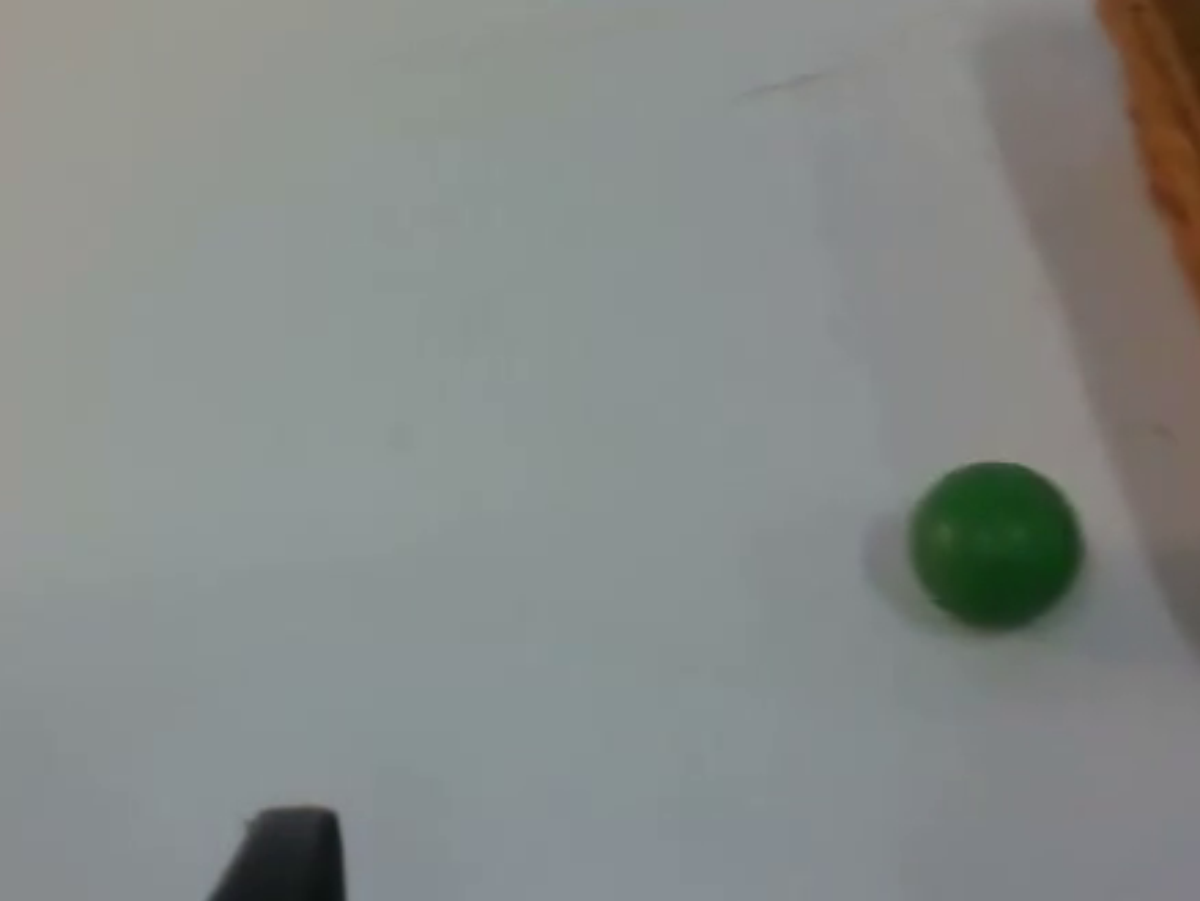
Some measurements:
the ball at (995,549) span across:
4.5 cm
